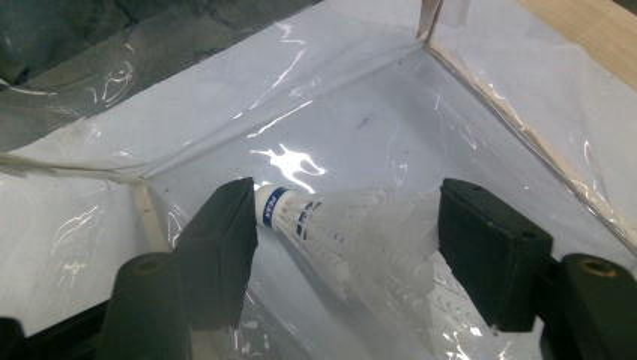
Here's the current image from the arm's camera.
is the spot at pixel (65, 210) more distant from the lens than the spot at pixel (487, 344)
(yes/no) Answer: Yes
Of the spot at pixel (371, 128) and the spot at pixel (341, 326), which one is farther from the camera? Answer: The spot at pixel (371, 128)
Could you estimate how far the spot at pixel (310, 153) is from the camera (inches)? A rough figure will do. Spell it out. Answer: Nine inches
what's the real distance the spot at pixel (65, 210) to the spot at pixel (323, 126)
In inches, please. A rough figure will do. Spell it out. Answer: Seven inches
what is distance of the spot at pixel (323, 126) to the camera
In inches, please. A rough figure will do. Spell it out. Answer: Nine inches
